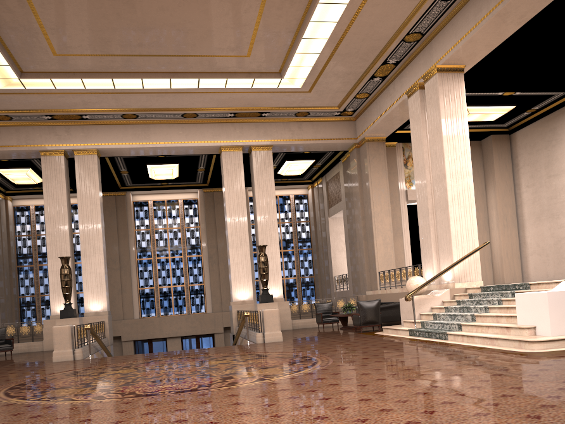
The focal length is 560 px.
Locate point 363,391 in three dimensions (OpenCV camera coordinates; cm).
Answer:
(82, 182, 551)

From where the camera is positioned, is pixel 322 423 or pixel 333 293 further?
pixel 333 293

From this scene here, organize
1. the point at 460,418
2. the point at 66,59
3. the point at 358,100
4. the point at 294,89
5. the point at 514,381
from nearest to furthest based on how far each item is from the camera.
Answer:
the point at 460,418
the point at 514,381
the point at 66,59
the point at 294,89
the point at 358,100

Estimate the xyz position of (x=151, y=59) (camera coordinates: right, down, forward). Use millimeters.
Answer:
(-3365, -3885, 14979)

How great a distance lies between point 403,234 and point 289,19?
9.36 meters

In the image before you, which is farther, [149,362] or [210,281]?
[210,281]

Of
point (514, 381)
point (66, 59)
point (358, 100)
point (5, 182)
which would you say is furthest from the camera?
point (5, 182)

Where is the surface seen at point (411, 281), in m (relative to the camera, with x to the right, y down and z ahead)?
(3.09, 1.65, 13.29)

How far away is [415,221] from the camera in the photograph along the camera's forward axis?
28.2 m

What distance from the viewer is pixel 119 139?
18590 millimetres

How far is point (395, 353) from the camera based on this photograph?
880 centimetres

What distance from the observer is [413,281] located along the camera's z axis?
13255 mm

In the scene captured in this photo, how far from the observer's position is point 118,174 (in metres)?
22.6

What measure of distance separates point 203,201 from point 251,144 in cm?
709

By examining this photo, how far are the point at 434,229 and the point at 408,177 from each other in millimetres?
6322

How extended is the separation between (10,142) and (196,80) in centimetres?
655

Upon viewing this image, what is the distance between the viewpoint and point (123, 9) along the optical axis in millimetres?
12571

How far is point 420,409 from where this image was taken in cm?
444

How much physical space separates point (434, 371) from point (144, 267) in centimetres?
2049

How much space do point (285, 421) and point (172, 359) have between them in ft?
22.6

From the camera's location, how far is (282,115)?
63.8 ft

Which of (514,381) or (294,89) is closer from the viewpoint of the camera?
(514,381)

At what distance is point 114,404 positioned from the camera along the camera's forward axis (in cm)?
590
